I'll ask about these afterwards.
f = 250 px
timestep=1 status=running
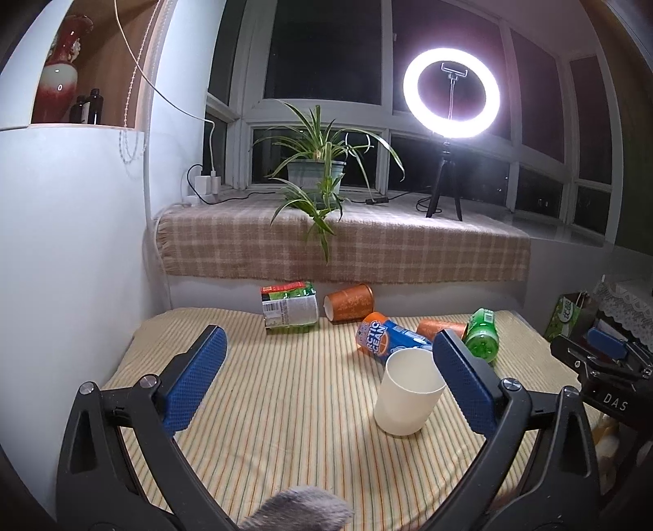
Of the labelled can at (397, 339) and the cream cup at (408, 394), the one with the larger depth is the labelled can.
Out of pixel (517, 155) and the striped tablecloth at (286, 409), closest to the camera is the striped tablecloth at (286, 409).
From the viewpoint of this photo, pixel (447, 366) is three inches away.
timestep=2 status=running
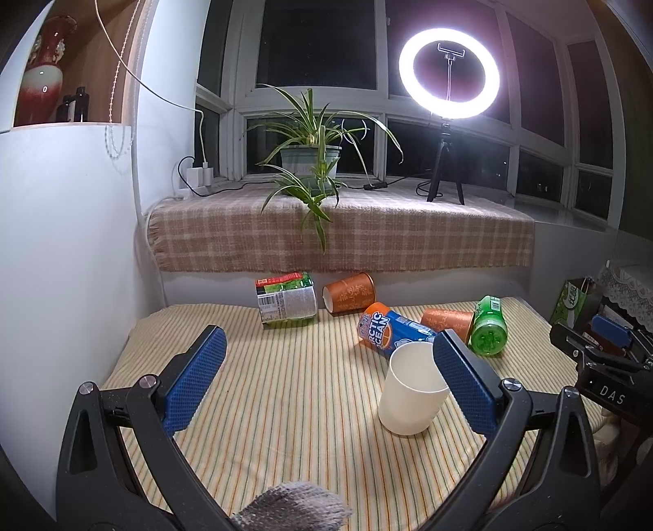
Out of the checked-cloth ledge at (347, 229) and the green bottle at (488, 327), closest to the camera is the green bottle.
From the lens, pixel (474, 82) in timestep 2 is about sixteen inches away.
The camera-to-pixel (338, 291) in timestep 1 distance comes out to nineteen inches.
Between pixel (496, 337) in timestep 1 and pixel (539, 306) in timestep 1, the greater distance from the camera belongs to pixel (539, 306) in timestep 1.
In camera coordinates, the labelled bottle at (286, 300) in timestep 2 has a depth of fifteen inches.
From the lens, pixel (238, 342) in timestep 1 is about sixteen inches away.
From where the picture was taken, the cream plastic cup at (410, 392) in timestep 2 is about eight inches away.
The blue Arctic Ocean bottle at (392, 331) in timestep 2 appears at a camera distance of thirteen inches.
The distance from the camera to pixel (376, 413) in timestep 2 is ten inches.
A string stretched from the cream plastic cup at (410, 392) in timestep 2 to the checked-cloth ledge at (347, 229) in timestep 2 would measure thirteen inches.
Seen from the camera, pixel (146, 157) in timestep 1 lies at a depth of sixteen inches.
